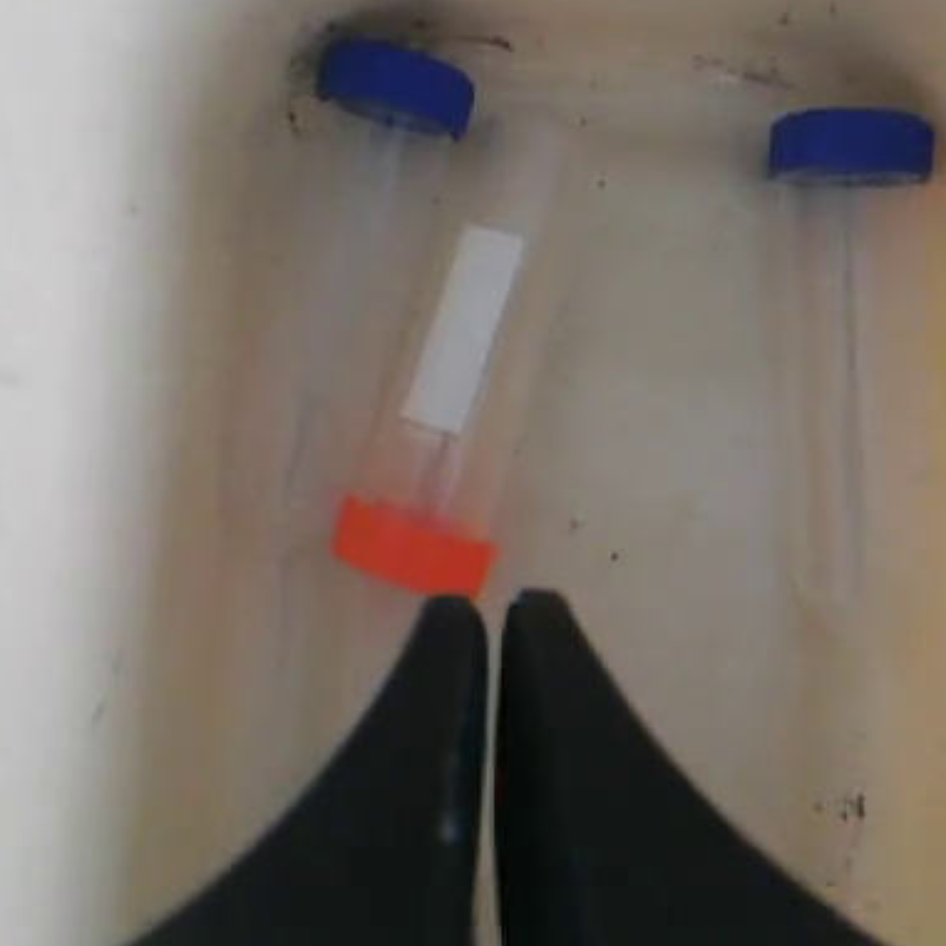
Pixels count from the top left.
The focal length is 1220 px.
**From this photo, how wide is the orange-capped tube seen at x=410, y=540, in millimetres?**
30 mm

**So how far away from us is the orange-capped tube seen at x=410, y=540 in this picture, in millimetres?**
260 mm

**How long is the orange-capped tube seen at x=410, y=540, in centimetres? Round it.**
11 cm

